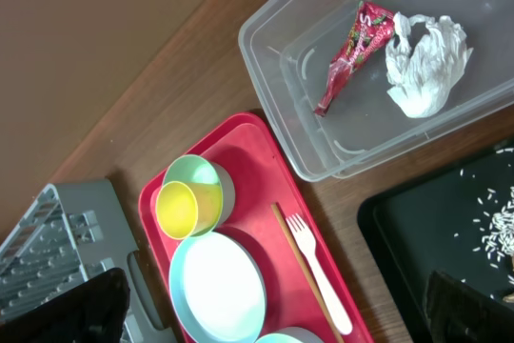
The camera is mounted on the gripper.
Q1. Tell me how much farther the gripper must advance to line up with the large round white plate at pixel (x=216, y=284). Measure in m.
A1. Around 0.290 m forward.

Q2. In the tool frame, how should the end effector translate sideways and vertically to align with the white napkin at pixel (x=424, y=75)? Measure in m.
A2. The alignment correction needed for the white napkin at pixel (x=424, y=75) in gripper coordinates is 0.142 m to the right and 0.031 m up.

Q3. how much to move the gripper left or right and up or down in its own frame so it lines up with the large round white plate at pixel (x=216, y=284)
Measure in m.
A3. To center the large round white plate at pixel (x=216, y=284) on the tool axis, the gripper moves 0.094 m to the left and 0.288 m down.

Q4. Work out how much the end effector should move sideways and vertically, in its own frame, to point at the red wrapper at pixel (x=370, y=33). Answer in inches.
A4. The alignment correction needed for the red wrapper at pixel (x=370, y=33) in the gripper frame is 4.1 in to the right and 2.7 in up.

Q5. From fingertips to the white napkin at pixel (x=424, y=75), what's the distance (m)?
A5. Distance is 0.279 m.

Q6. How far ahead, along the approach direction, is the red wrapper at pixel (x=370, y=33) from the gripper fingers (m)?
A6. Something like 0.304 m.

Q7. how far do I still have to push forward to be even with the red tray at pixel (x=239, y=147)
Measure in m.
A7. 0.356 m forward.

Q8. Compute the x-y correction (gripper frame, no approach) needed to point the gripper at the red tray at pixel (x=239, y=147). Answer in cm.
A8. The sideways and vertical offset from the gripper's axis to the red tray at pixel (x=239, y=147) is 5.6 cm to the left and 8.6 cm down.

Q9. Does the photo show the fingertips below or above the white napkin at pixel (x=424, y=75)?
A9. The fingertips appear below the white napkin at pixel (x=424, y=75) in the photo.

